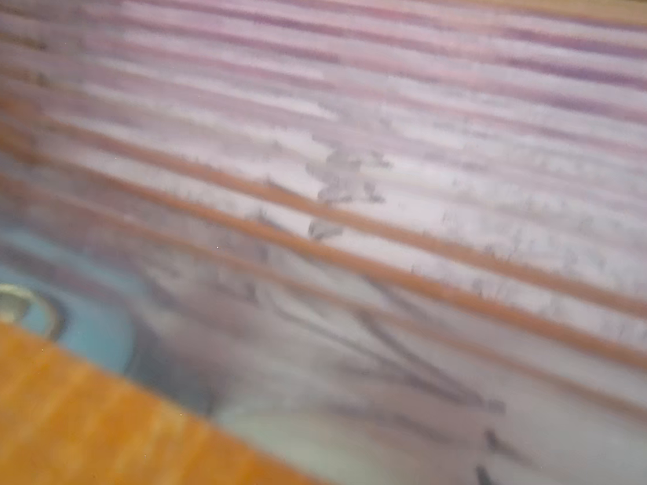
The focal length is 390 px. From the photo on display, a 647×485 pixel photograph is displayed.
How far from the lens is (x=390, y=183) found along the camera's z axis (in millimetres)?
242

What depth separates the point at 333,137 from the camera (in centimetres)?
26.5

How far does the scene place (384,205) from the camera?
0.766 ft

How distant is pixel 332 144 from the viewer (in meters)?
0.261

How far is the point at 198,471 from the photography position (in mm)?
104
